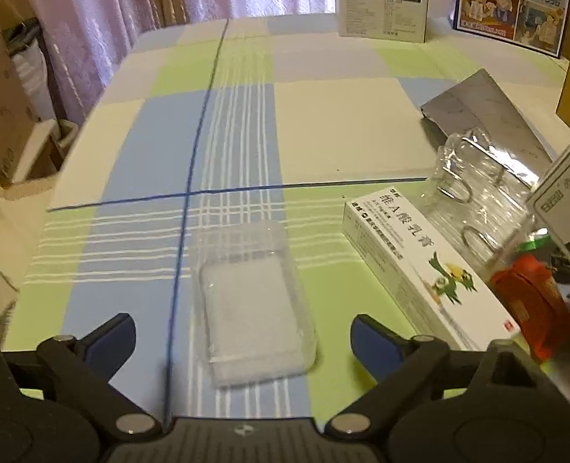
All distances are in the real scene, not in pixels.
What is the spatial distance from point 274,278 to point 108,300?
0.342 feet

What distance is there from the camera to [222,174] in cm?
28.2

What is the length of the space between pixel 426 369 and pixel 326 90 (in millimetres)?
341

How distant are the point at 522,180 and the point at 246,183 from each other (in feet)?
0.664

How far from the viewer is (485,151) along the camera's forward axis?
0.224 m

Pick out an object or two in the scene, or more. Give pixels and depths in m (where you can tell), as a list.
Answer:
- red packet (532,300): 0.176 m
- counter (325,113): 0.338 m
- clear plastic case (251,305)
- long white box (423,271): 0.187 m

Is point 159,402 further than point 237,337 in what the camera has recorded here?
No

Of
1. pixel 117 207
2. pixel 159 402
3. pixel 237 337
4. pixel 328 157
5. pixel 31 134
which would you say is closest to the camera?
pixel 159 402

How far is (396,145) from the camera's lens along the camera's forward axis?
30.3cm

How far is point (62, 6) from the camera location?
103.0cm

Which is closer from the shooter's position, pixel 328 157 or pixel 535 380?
pixel 535 380

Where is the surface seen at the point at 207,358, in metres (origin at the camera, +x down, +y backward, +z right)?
(0.067, -0.183, -0.040)

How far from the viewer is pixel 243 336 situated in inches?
7.58

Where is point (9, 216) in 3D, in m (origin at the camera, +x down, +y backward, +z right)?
(-0.034, -0.656, -0.611)

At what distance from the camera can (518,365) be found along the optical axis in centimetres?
7.7

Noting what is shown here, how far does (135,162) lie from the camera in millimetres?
298

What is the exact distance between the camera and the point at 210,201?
0.263 meters

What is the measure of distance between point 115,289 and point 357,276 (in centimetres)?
15.0
